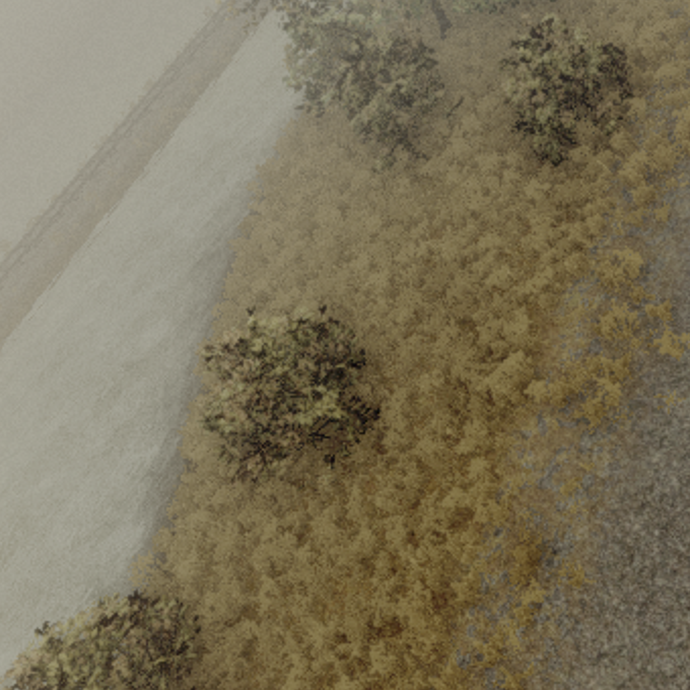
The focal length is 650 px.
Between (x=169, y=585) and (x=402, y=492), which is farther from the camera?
(x=169, y=585)

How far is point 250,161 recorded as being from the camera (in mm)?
24389

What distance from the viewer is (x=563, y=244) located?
39.5 ft

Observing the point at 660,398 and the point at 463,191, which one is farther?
the point at 463,191

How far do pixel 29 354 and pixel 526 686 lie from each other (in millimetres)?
23025

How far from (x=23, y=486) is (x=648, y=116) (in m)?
19.8

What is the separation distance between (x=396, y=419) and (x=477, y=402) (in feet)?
6.31

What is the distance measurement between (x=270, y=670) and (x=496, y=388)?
5.82 m

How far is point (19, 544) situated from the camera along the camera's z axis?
1887 centimetres

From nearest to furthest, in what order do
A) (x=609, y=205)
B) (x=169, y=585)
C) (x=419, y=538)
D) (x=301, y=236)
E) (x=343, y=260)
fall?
(x=419, y=538) < (x=609, y=205) < (x=169, y=585) < (x=343, y=260) < (x=301, y=236)

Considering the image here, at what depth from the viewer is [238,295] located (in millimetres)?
18522

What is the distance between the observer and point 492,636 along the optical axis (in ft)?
30.7

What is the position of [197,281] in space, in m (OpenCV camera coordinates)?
(-4.66, -2.17, 21.25)

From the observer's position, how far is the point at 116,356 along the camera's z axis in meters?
21.7

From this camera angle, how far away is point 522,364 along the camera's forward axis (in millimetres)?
11282

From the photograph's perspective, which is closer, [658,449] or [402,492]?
[658,449]

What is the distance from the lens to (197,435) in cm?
1594

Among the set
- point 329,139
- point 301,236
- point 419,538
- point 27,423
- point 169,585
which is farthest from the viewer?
point 27,423

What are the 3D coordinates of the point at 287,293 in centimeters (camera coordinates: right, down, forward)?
(-144, -142, 1692)

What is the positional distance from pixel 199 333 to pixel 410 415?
878cm

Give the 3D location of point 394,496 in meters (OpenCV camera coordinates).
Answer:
(0.89, 2.51, 11.35)

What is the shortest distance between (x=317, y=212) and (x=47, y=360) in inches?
486
